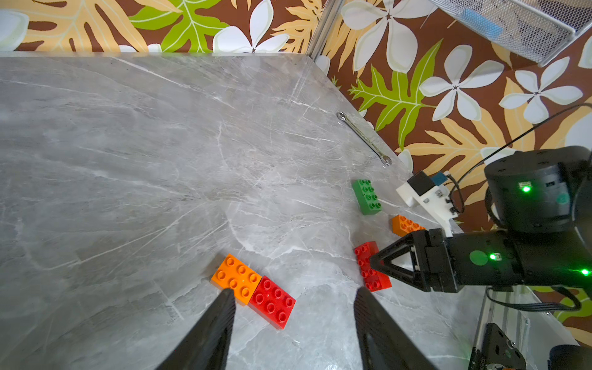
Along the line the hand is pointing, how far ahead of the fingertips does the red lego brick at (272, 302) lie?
Only counting the approach direction, the red lego brick at (272, 302) is forward of the fingertip plane by 3.6in.

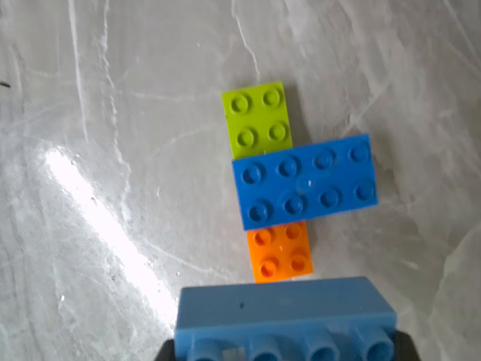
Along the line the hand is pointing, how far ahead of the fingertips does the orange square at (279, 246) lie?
Only counting the approach direction, the orange square at (279, 246) is forward of the fingertip plane by 2.7in.

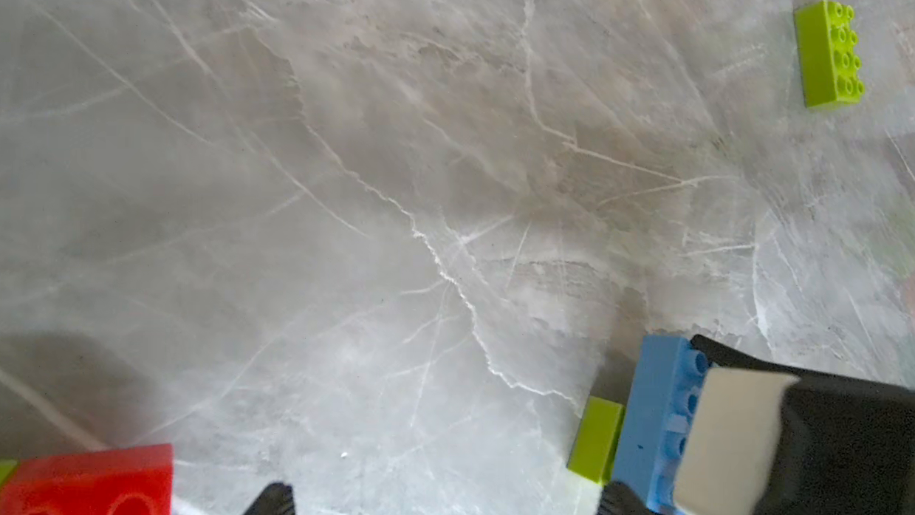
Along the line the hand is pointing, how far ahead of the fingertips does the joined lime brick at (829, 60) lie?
Only counting the approach direction, the joined lime brick at (829, 60) is forward of the fingertip plane by 11.0in.

